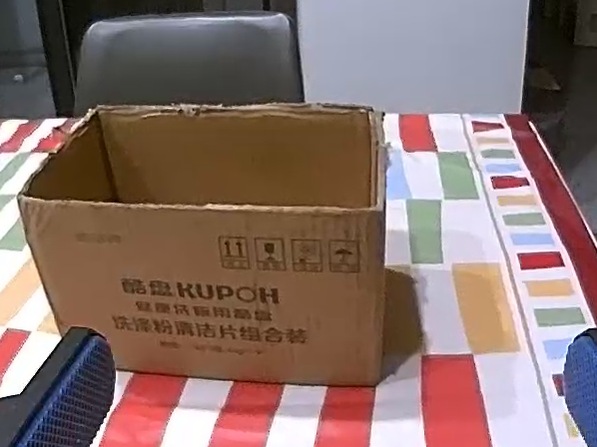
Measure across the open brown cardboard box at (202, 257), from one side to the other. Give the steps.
Real size ≈ 20.6 cm
Edges: (198, 378), (208, 105)
Size in the image = √((208 - 198)² + (378 - 105)²) = 273 px
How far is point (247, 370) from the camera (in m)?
0.406
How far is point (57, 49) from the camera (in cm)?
172.2
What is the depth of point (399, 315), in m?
0.477
